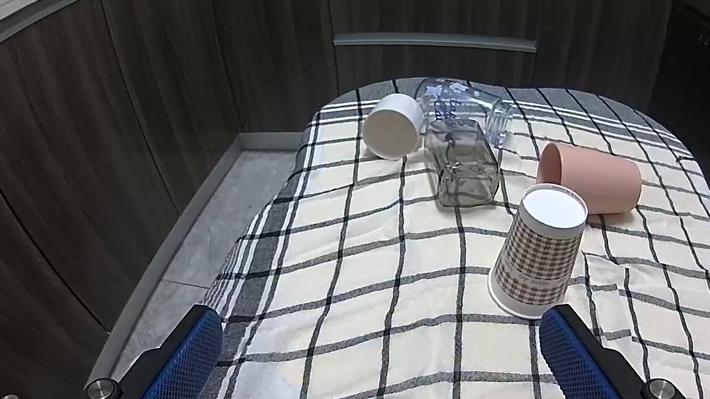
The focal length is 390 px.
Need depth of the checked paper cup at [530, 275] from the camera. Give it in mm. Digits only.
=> 272
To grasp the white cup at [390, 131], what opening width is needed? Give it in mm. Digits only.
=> 67
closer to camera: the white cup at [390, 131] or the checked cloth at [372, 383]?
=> checked cloth
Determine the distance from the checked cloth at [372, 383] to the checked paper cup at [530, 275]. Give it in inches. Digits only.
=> 6
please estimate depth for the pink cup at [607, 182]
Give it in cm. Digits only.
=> 34
